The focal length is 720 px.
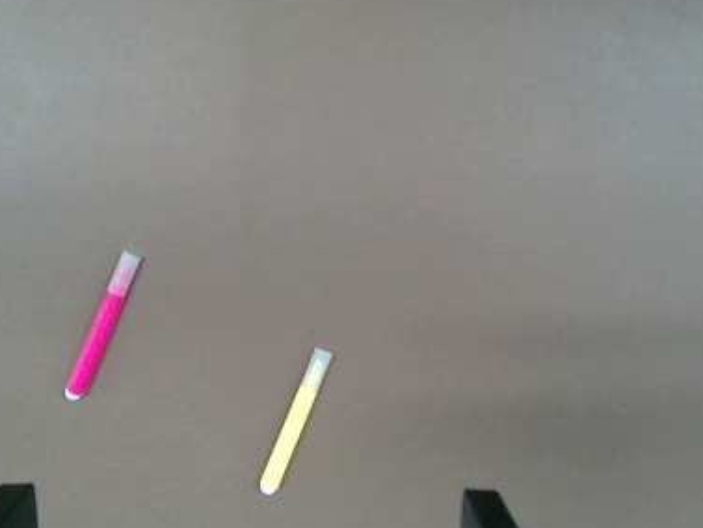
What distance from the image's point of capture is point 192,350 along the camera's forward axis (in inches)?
23.71

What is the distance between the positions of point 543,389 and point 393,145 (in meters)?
0.245

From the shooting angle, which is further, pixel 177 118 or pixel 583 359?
pixel 583 359

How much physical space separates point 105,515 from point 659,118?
577 mm

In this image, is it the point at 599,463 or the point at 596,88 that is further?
the point at 599,463

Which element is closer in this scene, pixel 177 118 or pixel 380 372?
pixel 177 118

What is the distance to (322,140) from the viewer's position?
587 millimetres

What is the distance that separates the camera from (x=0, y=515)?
132 millimetres

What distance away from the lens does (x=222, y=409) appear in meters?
0.611

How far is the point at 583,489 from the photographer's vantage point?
25.42 inches

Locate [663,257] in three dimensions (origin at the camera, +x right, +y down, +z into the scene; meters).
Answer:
(0.262, -0.006, 0.623)

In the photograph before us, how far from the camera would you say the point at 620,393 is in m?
0.637

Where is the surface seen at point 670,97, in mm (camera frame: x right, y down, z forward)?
(262, -138, 605)

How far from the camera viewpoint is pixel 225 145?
58.1 cm

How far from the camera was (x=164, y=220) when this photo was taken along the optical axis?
58.5cm

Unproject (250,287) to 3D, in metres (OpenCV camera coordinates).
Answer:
(-0.085, 0.019, 0.599)

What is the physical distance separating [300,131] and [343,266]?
118mm

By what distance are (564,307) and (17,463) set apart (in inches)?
19.08

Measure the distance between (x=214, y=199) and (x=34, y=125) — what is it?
0.158 meters

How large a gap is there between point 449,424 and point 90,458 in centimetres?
30.9

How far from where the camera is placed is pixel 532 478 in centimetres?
64.0
